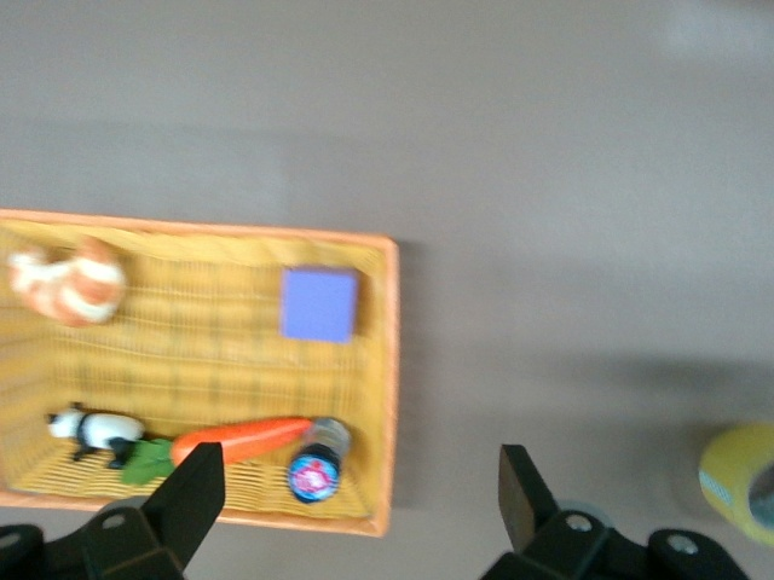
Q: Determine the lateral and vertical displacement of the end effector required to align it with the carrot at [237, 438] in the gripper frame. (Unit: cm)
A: left: 14.5 and down: 10.9
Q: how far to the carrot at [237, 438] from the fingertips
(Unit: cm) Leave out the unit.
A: 34.9
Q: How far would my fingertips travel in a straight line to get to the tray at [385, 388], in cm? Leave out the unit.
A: 26.3
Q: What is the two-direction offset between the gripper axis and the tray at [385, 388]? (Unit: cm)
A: right: 0.5 and down: 4.5
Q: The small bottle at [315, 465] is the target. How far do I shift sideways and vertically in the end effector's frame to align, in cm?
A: left: 5.7 and down: 10.9
